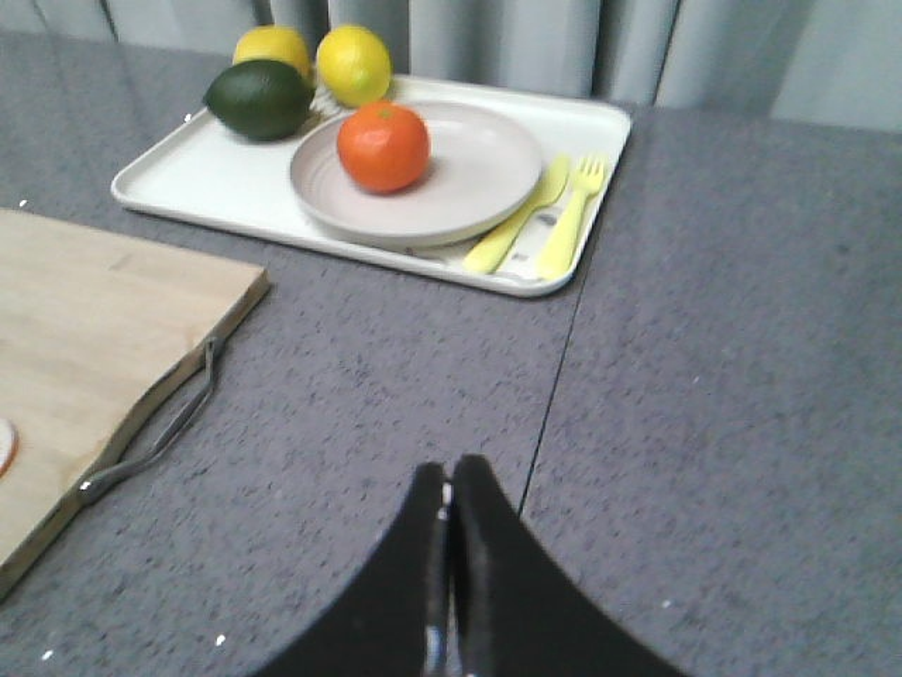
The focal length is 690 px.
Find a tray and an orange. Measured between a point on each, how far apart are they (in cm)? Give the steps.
Tray: pixel (205, 177), depth ≈ 58.0 cm
Orange: pixel (384, 140), depth ≈ 51.5 cm
Offset in the image plane ≈ 15.5 cm
Depth offset = 58.0 − 51.5 = 6.5 cm
Total distance = √(offset in the image plane² + depth offset²) = √(15.5² + 6.5²) = 16.8 cm
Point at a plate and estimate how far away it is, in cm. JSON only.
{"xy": [484, 169], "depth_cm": 58.2}
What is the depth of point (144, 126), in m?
0.650
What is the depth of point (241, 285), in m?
0.456
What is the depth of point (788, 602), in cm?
31.0
